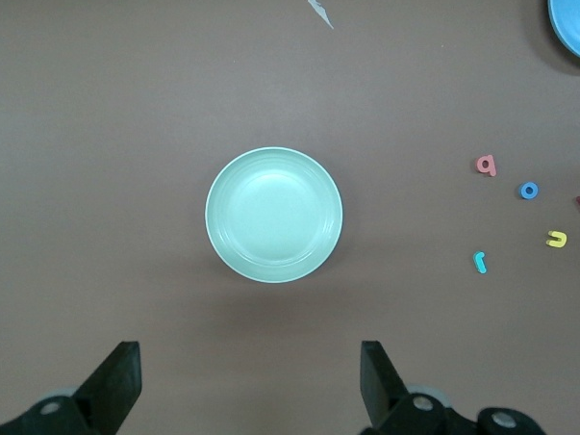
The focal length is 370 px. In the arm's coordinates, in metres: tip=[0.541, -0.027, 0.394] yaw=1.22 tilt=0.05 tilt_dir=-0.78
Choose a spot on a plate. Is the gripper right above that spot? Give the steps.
Plate: at (273, 203)
Going straight down, the gripper lands at: (273, 215)
Error right in the image ≈ 0.000 m
Error up in the image ≈ 0.017 m
Image right, in the arm's axes = (cos(yaw), sin(yaw)) = (cos(1.22), sin(1.22)) = (0.344, 0.939)
Image up, in the arm's axes = (-sin(yaw), cos(yaw)) = (-0.939, 0.344)
Move = error right · image right + error up · image up = 0.000 · (0.344, 0.939) + 0.017 · (-0.939, 0.344) = (-0.016, 0.006) m
Goal = tip + move = (0.541, -0.027) + (-0.016, 0.006) = (0.525, -0.021) m
Length of the move = √((-0.016)² + 0.006²) = 0.017 m
Lined up (within 0.02 m)? 0.017 < 0.02, so yes
